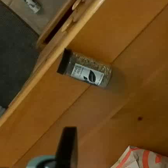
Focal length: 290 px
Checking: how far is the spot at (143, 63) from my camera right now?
~51.8 cm.
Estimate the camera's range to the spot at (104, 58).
~51.8 cm.
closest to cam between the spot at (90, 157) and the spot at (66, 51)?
The spot at (66, 51).
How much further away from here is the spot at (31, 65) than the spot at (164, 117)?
~95.3 cm.
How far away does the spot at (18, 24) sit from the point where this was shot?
~143.5 cm.
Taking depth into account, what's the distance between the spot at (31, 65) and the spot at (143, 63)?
~108.2 cm.
